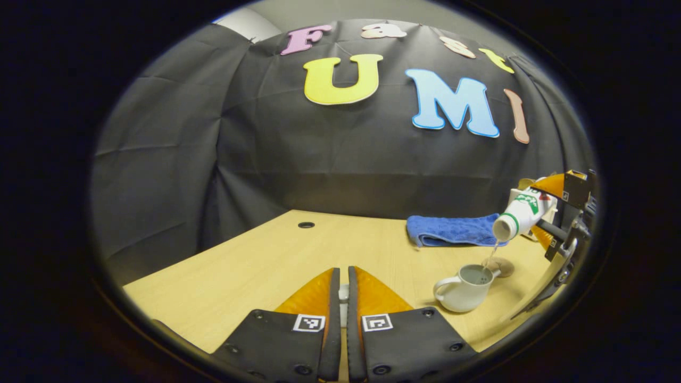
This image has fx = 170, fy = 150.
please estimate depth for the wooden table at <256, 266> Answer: 28.9 cm
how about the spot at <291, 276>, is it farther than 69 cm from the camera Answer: No
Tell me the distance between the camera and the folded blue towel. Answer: 39.9 cm
